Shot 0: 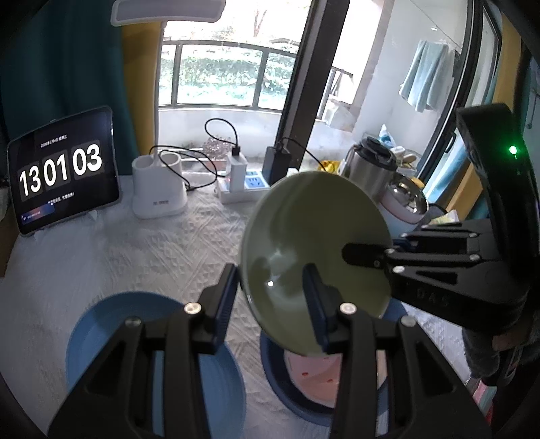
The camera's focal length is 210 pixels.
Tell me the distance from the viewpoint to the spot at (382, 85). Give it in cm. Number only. 171.7
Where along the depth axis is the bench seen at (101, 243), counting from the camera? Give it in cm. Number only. 24.1
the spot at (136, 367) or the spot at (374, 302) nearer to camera spot at (136, 367)
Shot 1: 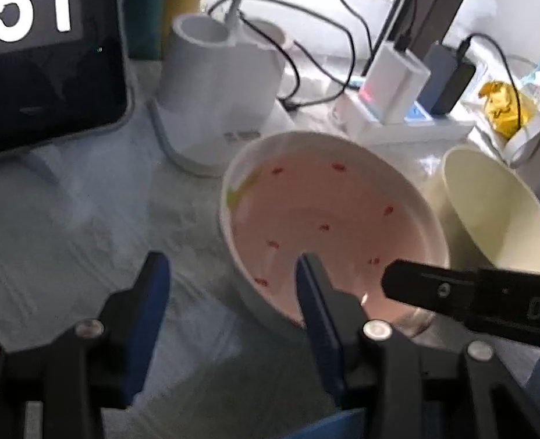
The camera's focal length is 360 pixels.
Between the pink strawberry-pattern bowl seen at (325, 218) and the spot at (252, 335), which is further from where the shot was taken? pink strawberry-pattern bowl seen at (325, 218)
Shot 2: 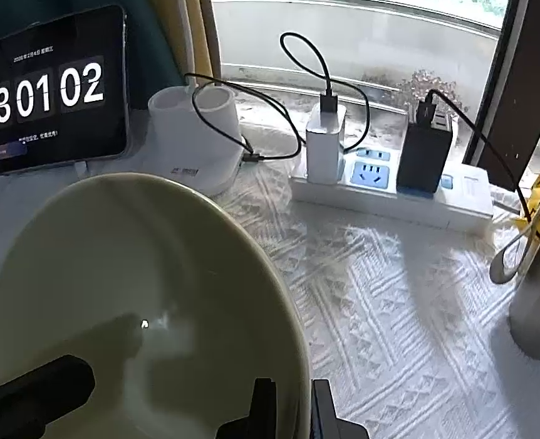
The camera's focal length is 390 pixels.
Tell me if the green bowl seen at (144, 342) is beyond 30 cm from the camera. No
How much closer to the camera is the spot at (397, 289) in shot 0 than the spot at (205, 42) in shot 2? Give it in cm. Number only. 30.7
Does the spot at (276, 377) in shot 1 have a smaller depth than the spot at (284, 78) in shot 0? Yes
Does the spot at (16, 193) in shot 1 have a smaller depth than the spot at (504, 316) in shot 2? Yes
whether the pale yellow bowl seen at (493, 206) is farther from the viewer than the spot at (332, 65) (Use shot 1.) No
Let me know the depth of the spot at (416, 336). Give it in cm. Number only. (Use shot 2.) 25.8
